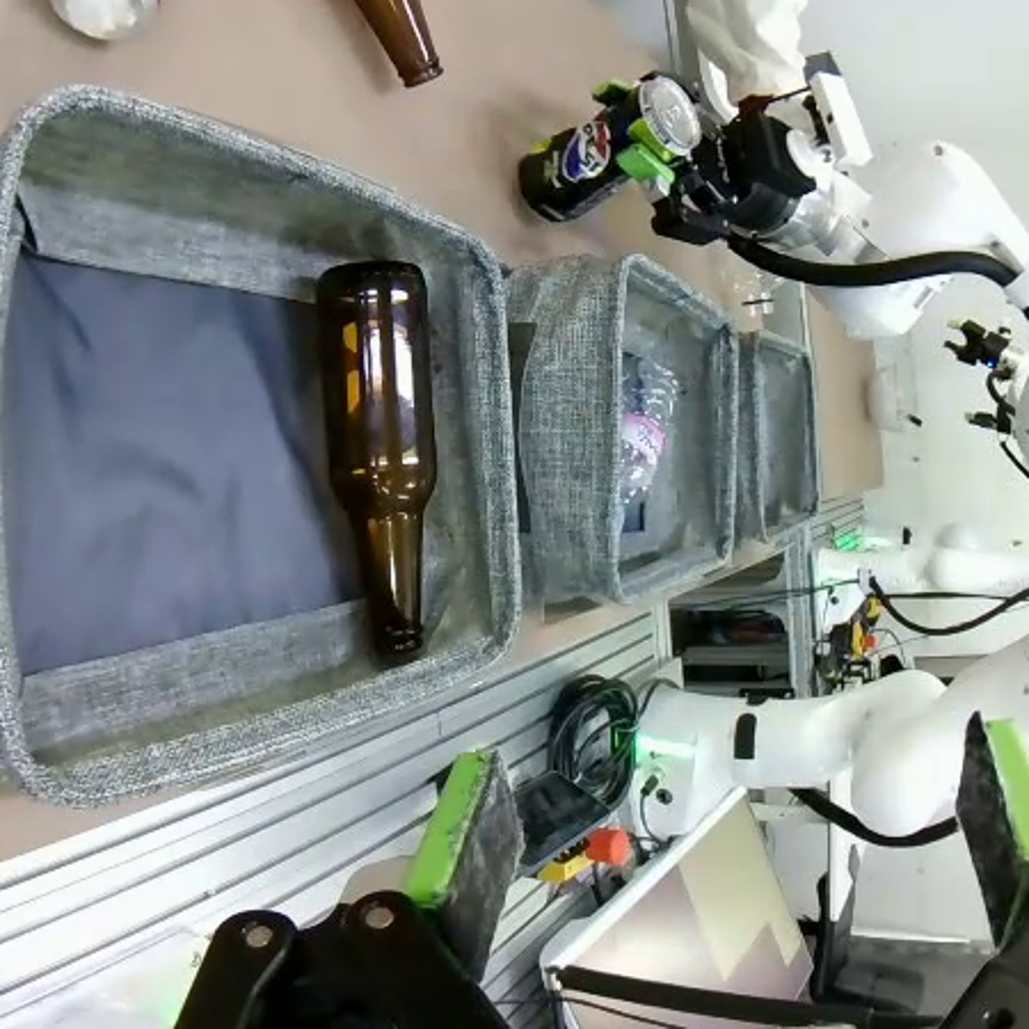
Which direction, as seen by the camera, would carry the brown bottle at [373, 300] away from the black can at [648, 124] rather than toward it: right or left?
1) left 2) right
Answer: 1
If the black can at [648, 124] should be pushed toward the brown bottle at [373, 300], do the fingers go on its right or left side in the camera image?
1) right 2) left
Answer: 1
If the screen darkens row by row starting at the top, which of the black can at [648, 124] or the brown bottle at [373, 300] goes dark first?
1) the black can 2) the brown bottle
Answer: 1
